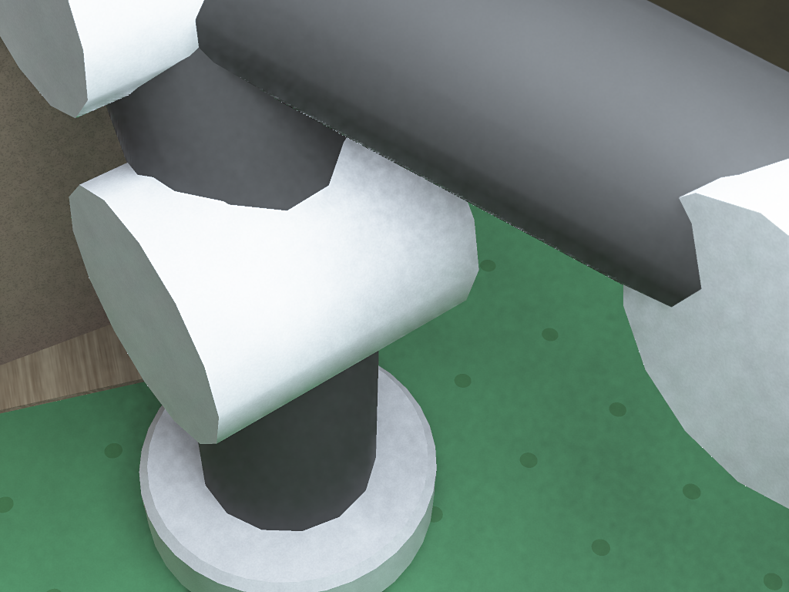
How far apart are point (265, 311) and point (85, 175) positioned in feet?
0.655

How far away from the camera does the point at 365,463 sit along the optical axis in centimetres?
55.1

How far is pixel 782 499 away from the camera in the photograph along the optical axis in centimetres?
37.8

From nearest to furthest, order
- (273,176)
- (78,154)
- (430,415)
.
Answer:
(273,176)
(78,154)
(430,415)

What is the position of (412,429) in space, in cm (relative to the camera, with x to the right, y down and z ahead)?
(0.8, 6.1, 59.0)

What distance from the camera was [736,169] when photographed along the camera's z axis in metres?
0.349

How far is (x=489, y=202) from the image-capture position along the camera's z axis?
38.3 centimetres

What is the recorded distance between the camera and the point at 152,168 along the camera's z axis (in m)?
0.422

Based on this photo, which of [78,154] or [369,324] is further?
[78,154]

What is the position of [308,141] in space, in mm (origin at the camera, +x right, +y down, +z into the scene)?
(-28, -50, 421)

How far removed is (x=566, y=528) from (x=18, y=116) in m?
0.305

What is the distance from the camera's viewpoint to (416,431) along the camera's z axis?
0.589 m

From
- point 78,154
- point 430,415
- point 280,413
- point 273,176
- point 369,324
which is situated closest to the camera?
point 273,176

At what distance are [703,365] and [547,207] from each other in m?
0.067

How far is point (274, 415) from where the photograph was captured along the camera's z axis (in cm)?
48.7

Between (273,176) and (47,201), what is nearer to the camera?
(273,176)

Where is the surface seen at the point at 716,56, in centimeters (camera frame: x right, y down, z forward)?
(9.0, -6.7, 36.3)

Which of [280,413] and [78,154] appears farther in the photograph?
[78,154]

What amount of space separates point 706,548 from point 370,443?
0.552 feet

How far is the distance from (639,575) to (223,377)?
0.256m

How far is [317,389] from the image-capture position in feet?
1.576

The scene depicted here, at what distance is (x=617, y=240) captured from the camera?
366 millimetres

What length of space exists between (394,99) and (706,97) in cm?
8.6
